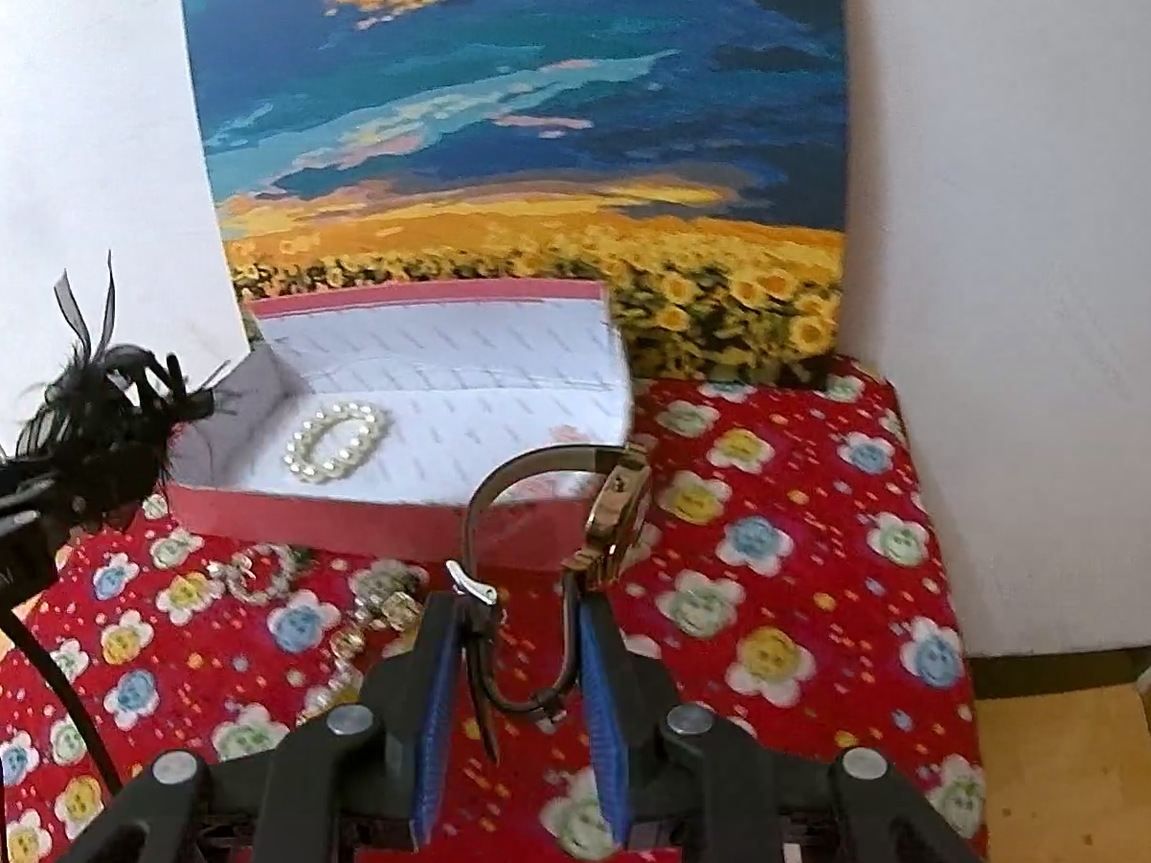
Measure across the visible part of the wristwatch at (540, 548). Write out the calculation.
True size ≈ 6.6 cm
Edge pixels: (477, 698), (585, 444)
Apparent size = √((585 − 477)² + (698 − 444)²) = 276 px
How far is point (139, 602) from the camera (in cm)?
30.7
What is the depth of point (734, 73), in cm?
28.4
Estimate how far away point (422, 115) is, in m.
0.351
